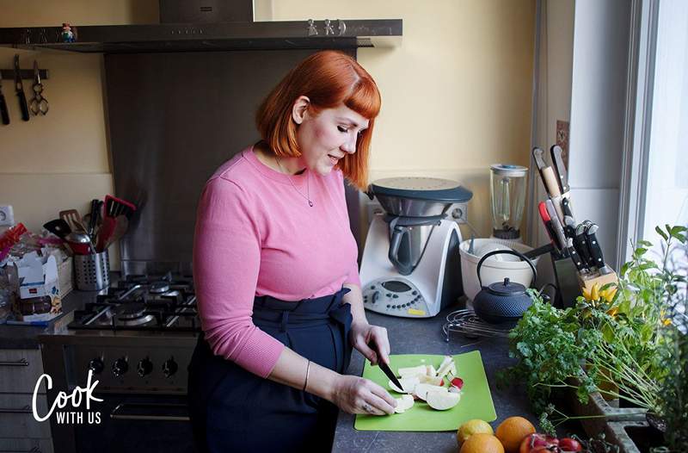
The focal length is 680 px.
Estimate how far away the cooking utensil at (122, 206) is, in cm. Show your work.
Opposite edges: (103, 204), (136, 210)
True span ≈ 11.5 cm
Apparent span = √((136 - 103)² + (210 - 204)²) = 34 px
Depth = focal length · true span / apparent span = 680 · 11.5 / 34 = 230.0 cm
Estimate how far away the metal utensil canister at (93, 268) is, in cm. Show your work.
Opposite edges: (91, 253), (91, 291)
True span ≈ 12.8 cm
Apparent span = 291 - 253 = 38 px
Depth = focal length · true span / apparent span = 680 · 12.8 / 38 = 229.1 cm
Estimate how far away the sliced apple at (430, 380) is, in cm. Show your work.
Opposite edges: (420, 379), (444, 382)
True span ≈ 5.1 cm
Apparent span = √((444 - 420)² + (382 - 379)²) = 24 px
Depth = focal length · true span / apparent span = 680 · 5.1 / 24 = 144.5 cm
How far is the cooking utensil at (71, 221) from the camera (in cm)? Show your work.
Opposite edges: (63, 210), (86, 233)
True span ≈ 11.2 cm
Apparent span = √((86 - 63)² + (233 - 210)²) = 33 px
Depth = focal length · true span / apparent span = 680 · 11.2 / 33 = 230.8 cm
